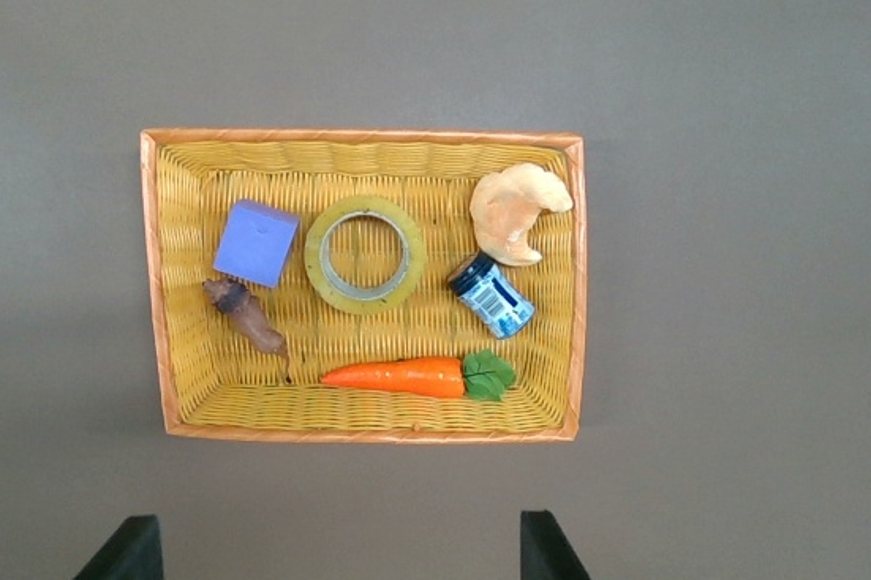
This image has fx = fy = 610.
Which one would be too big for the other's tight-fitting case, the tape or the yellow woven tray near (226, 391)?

The yellow woven tray.

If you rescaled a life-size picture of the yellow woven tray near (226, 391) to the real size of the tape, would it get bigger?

No.

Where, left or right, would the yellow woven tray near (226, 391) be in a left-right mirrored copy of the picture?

Right.

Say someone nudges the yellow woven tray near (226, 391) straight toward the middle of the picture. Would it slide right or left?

Right.

